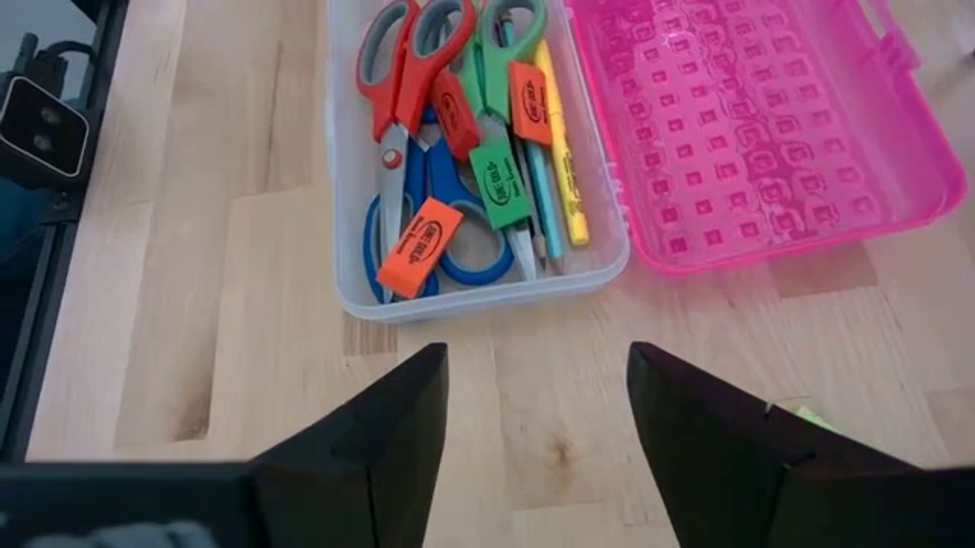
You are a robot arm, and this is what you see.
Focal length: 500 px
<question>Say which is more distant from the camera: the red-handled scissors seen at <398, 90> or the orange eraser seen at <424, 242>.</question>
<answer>red-handled scissors</answer>
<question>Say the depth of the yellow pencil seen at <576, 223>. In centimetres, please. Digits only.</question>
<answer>24.4</answer>
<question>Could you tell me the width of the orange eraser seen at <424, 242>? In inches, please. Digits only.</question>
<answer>0.8</answer>
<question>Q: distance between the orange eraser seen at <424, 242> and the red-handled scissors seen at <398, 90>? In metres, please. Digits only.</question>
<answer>0.098</answer>
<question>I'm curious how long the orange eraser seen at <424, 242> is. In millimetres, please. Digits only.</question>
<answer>49</answer>
